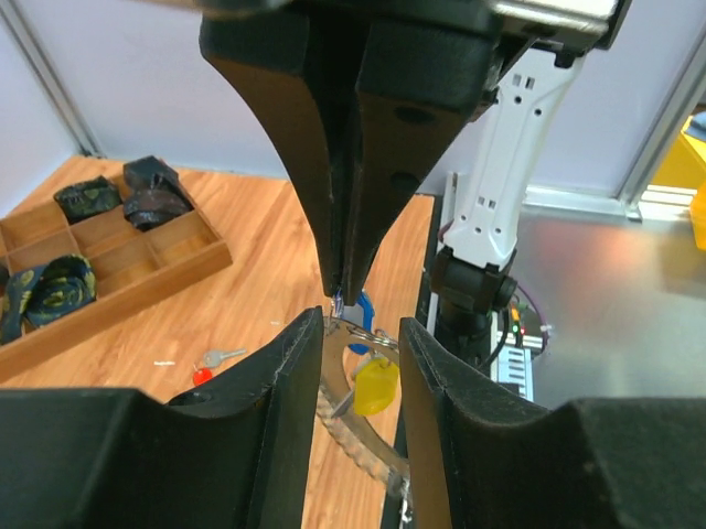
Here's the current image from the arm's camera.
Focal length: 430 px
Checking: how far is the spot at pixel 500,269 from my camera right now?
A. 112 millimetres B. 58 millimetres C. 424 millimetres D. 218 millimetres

C

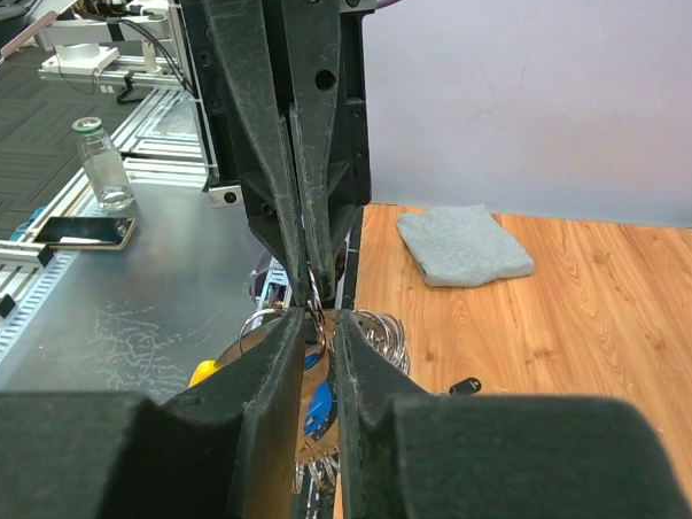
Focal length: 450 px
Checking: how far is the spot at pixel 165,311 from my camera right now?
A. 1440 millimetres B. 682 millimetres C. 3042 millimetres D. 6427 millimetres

B

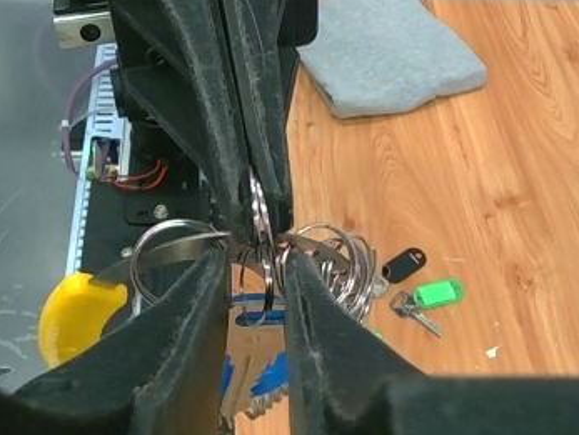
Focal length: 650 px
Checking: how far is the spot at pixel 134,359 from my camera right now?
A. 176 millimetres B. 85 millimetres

B

